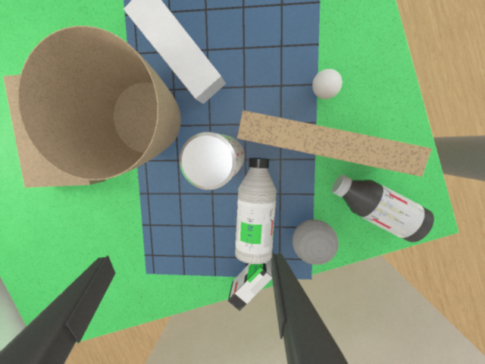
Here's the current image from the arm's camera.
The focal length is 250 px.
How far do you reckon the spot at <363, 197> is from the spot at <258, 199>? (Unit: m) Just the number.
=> 0.144
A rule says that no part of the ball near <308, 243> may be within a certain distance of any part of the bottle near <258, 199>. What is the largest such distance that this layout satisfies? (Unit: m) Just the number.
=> 0.030
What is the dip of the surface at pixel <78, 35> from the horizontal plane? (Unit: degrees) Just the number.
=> 85
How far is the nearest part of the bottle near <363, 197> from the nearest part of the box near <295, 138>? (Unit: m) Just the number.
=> 0.019
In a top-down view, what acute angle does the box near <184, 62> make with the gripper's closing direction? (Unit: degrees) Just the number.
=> 52
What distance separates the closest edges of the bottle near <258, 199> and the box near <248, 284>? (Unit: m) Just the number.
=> 0.006
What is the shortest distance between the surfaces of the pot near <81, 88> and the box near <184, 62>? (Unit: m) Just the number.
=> 0.020
